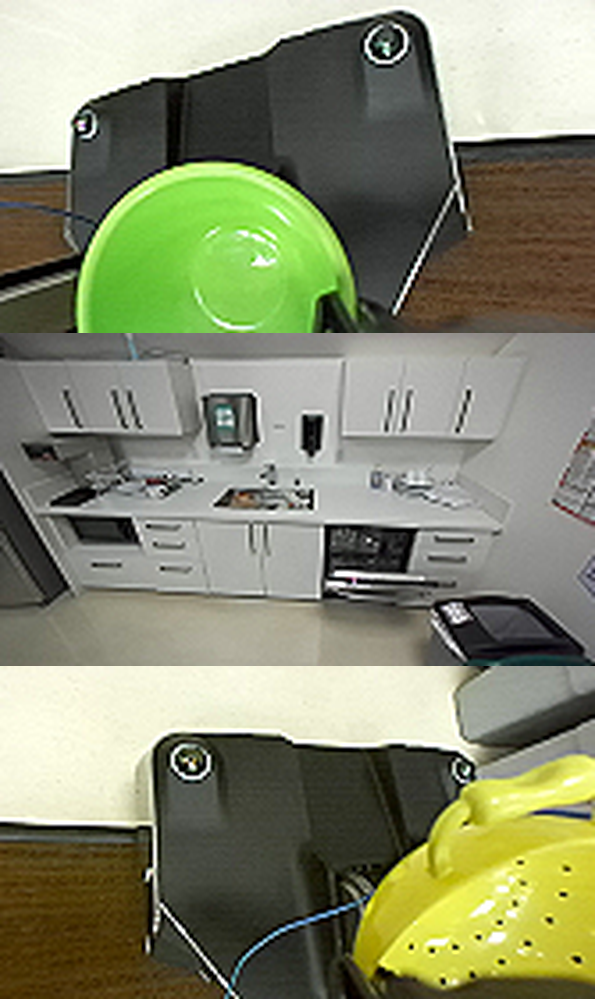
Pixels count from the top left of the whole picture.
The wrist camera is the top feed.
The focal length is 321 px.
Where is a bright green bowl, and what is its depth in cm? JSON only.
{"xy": [214, 260], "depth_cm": 17.4}
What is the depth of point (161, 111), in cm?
54.3
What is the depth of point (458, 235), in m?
0.37
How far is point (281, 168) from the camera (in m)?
0.45
